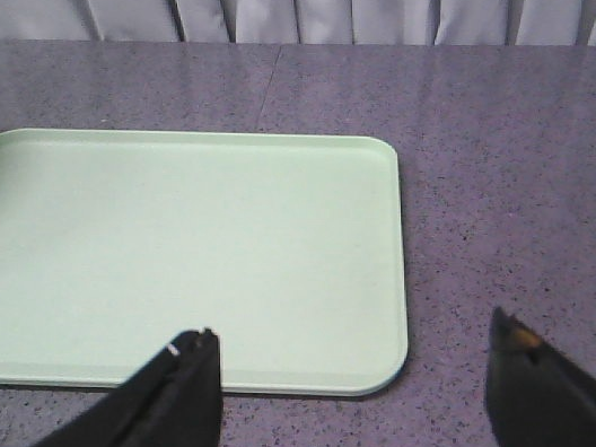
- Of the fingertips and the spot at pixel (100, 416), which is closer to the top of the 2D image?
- the fingertips
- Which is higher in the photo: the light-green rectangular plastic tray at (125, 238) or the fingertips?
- the light-green rectangular plastic tray at (125, 238)
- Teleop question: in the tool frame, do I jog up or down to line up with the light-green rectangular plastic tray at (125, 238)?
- down
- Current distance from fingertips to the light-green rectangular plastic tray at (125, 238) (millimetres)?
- 343 mm
